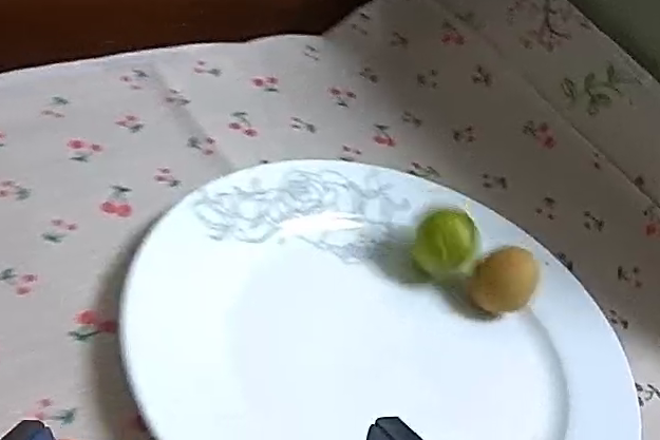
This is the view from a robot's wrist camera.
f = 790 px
(1) Find the true width of the green fruit at (444, 243).
(A) 0.06 meters
(B) 0.03 meters
(C) 0.21 meters
(D) 0.11 meters
Solution: B
(2) What's the z-distance of the green fruit at (444, 243) from the camera?
(A) 0.08 meters
(B) 0.32 meters
(C) 0.66 meters
(D) 0.16 meters
Solution: B
(3) distance from camera to the white plate?
(A) 0.65 meters
(B) 0.30 meters
(C) 1.43 meters
Solution: B
